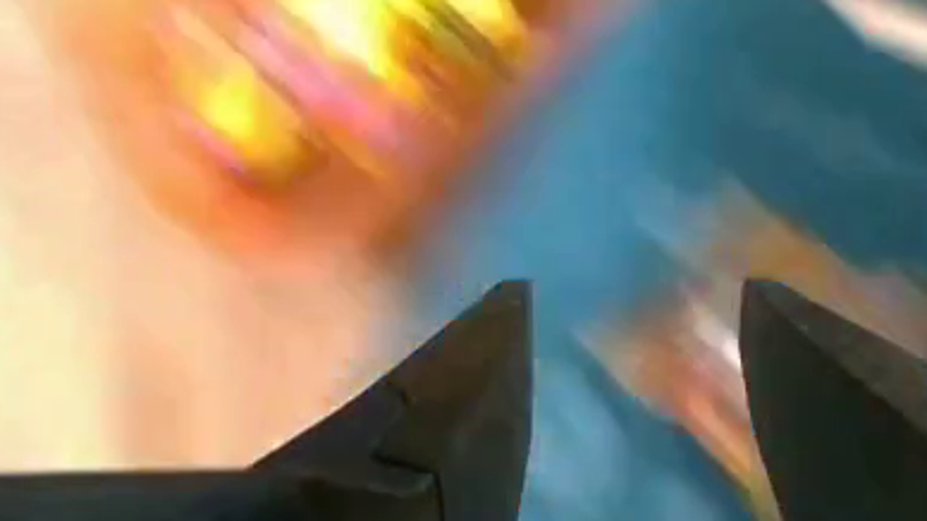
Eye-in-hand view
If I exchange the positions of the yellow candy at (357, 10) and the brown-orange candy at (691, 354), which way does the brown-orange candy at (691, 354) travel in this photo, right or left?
left
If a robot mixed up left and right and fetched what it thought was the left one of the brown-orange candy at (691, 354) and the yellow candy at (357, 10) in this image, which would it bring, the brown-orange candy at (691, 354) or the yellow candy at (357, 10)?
the brown-orange candy
